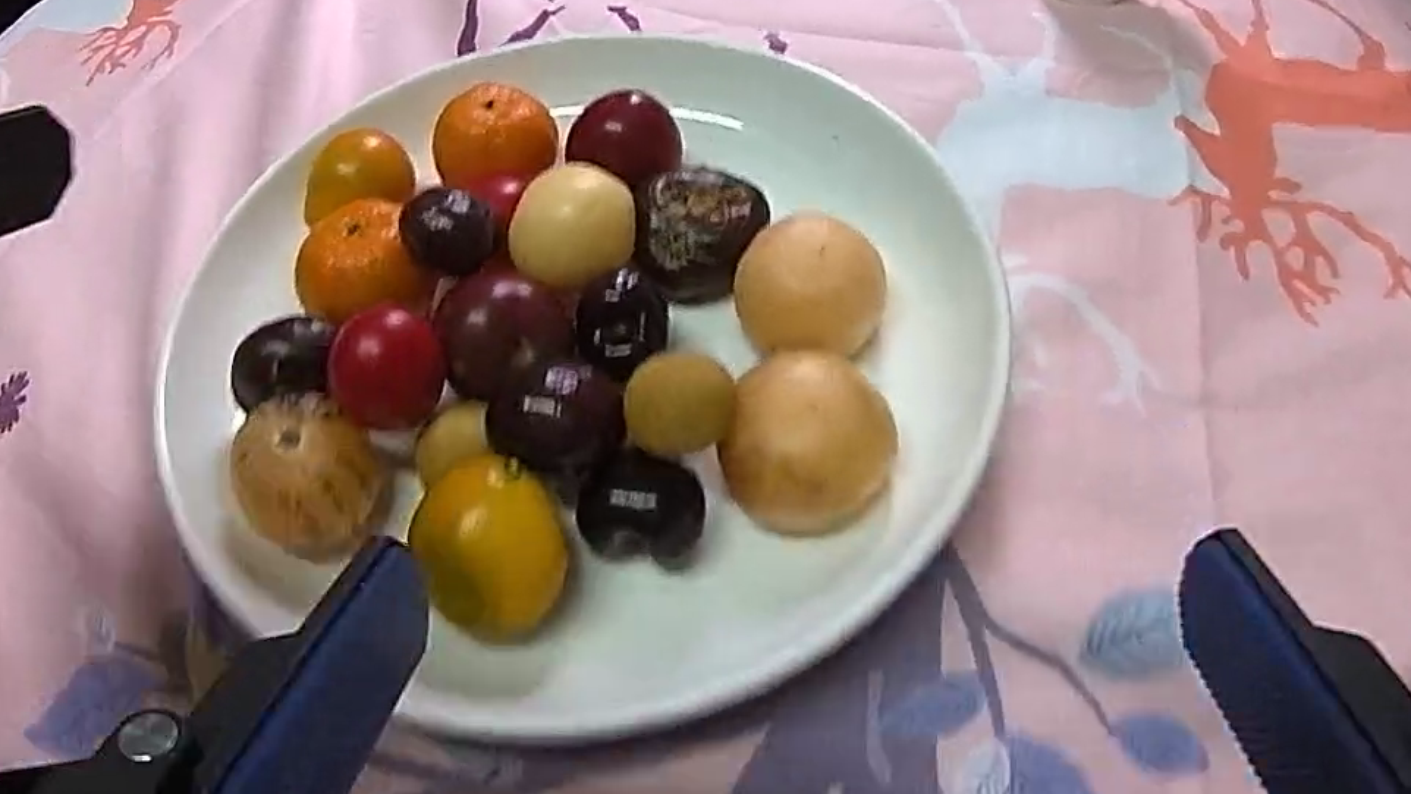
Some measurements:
<question>Is the pale round fruit at (x=808, y=449) more than 7 centimetres in width?</question>
<answer>No.</answer>
